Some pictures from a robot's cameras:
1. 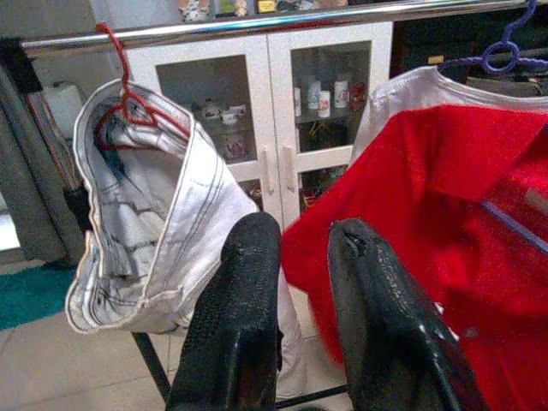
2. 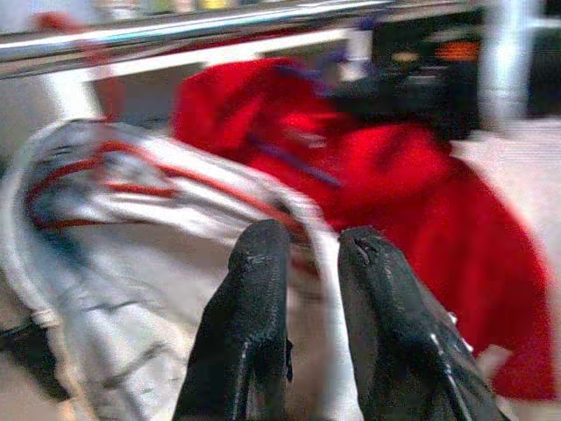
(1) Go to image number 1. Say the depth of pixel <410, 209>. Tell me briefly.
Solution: Somewhere near 36 cm.
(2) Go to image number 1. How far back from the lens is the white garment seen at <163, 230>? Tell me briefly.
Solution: It's roughly 30 cm from the lens.
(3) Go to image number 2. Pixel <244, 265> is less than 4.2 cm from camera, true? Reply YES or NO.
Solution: NO
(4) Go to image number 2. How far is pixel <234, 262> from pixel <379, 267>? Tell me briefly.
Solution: Approximately 3 cm.
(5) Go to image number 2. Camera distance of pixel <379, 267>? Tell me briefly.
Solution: That's 7 cm.
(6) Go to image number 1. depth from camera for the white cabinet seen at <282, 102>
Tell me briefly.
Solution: Its depth is about 96 cm.
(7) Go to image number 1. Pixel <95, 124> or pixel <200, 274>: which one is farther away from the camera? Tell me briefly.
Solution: It would be pixel <95, 124>.
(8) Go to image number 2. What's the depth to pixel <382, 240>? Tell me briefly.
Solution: Its depth is about 8 cm.
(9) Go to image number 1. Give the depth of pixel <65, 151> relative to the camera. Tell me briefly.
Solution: Maybe 41 cm.
